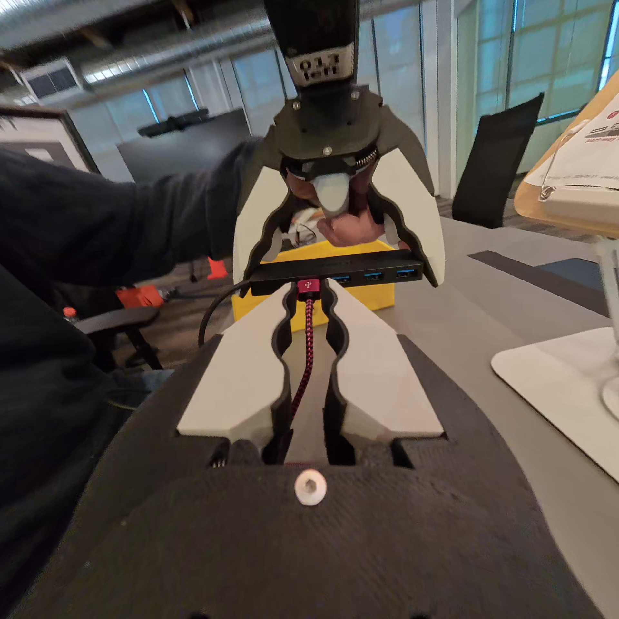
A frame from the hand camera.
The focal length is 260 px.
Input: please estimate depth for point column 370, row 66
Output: 415.6 centimeters
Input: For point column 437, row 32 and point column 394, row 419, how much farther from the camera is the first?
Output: 385.4 centimeters
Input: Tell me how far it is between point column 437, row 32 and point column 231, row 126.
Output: 354.3 centimeters
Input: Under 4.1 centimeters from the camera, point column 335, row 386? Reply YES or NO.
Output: NO
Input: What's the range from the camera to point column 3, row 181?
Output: 27.4 centimeters
